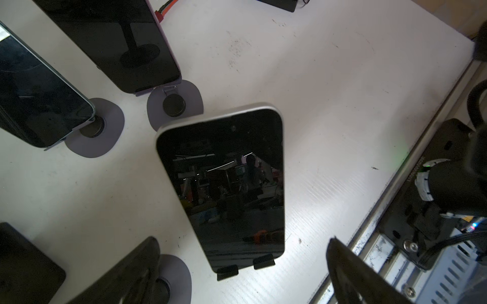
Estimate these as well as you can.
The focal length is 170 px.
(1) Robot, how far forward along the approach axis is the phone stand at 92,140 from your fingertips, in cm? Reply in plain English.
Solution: The axial distance from the jaws to the phone stand at 92,140 is 16.1 centimetres.
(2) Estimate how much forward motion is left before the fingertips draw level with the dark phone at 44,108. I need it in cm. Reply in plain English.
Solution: Moving straight along its axis, the tool tip reaches the level of the dark phone at 44,108 after 11.0 centimetres.
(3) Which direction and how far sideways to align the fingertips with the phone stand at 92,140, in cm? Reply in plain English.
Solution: For the fingers to line up with the phone stand at 92,140, the hand should shift 21.6 centimetres to the left.
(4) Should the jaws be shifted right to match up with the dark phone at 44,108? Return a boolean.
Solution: false
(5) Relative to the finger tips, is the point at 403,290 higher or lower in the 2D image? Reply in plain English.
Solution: The point at 403,290 is lower in the 2D image.
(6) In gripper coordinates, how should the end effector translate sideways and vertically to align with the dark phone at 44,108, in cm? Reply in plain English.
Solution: The alignment correction needed for the dark phone at 44,108 in the tool frame is 20.1 centimetres to the left and 4.7 centimetres up.
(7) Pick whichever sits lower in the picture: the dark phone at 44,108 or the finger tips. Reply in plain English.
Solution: The finger tips are lower in the picture.
